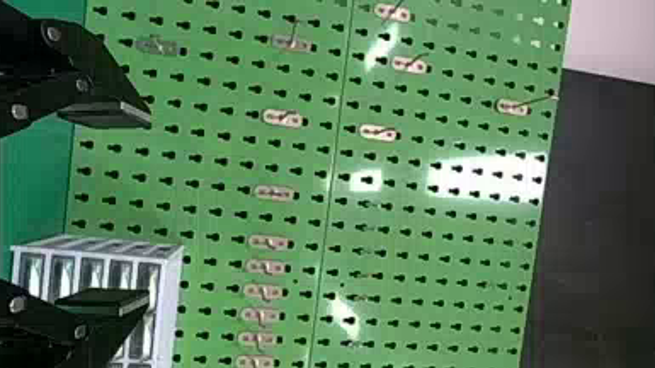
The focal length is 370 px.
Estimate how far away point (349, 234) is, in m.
0.767
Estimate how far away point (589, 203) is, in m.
0.920
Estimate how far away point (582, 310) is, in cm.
94.2
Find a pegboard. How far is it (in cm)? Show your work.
Position in the image: (395, 208)
Endpoints: (70, 204), (540, 204)
Size in the image = 540 - 70 = 470 px
Real size ≈ 99.8 cm
Depth = focal length * real size / size in the image = 370 * 99.8 / 470 = 78.6 cm
